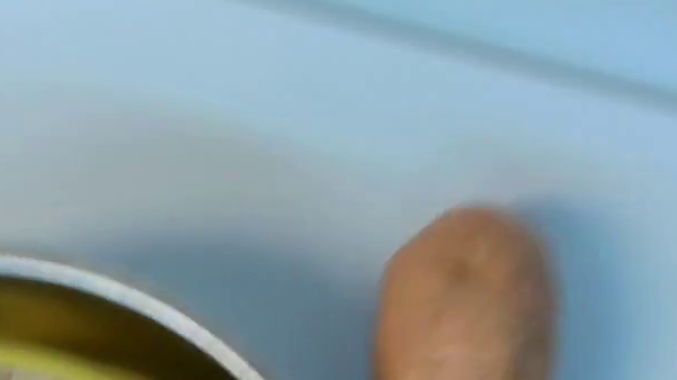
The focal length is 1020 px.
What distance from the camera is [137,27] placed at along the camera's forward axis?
433mm

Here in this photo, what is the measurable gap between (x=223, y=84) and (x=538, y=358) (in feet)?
0.568

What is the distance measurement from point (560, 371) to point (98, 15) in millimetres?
238

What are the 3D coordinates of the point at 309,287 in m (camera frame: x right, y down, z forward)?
(-0.011, 0.038, 0.398)

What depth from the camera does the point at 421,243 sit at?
0.360m

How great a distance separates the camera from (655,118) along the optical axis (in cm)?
38.1

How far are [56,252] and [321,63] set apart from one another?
0.424 ft

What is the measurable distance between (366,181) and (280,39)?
2.63 inches

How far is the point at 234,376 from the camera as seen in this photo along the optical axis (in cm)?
32.0

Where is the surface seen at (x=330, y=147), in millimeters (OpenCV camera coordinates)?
(-3, -17, 415)

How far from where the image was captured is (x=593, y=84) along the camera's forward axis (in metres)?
0.372

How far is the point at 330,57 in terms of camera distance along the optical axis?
416 millimetres

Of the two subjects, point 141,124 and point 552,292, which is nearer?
point 552,292

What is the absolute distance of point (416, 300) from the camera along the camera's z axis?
34.0 centimetres

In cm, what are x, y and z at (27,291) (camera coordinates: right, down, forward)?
(-10.0, 3.3, 33.2)

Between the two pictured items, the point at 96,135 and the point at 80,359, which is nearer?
the point at 80,359

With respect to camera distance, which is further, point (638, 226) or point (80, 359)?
point (638, 226)

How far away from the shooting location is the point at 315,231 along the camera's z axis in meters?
0.405

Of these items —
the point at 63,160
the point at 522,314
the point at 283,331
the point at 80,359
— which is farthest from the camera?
the point at 63,160

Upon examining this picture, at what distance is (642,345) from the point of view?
384 mm

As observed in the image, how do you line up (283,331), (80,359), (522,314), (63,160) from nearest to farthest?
1. (80,359)
2. (522,314)
3. (283,331)
4. (63,160)

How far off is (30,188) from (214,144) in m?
0.075

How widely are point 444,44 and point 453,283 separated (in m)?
0.093
